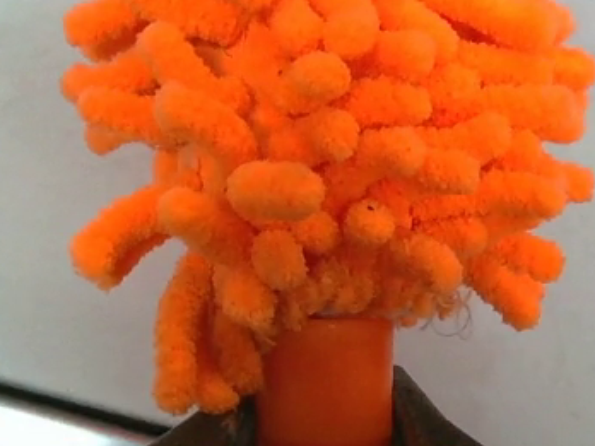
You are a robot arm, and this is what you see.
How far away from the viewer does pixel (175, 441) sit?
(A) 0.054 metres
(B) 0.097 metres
(B) 0.097 metres
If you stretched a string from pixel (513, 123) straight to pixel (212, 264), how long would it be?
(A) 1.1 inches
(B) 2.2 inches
(B) 2.2 inches
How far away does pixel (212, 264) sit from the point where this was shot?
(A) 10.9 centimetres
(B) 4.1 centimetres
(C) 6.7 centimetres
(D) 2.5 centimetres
(A) 10.9 centimetres
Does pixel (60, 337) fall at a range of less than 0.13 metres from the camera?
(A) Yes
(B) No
(B) No
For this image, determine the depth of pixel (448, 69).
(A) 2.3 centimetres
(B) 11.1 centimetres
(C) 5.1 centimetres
(B) 11.1 centimetres
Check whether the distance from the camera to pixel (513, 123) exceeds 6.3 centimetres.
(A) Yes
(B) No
(A) Yes
